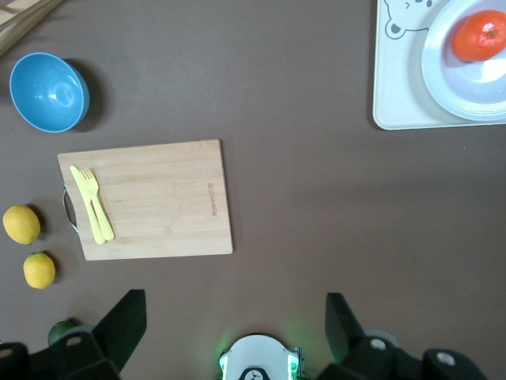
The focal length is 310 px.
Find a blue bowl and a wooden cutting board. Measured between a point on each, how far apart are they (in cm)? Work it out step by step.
Blue bowl: at (50, 94), depth ≈ 57.4 cm
Wooden cutting board: at (162, 194), depth ≈ 61.9 cm
Difference in the image plane ≈ 27.5 cm
Depth difference = 61.9 - 57.4 = 4.5 cm
Straight-line distance = √(difference in the image plane² + depth difference²) = √(27.5² + 4.5²) = 27.9 cm
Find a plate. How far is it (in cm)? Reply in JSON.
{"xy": [468, 89], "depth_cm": 54.2}
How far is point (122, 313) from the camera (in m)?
0.125
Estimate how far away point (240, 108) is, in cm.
57.6
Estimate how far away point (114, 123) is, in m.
0.598
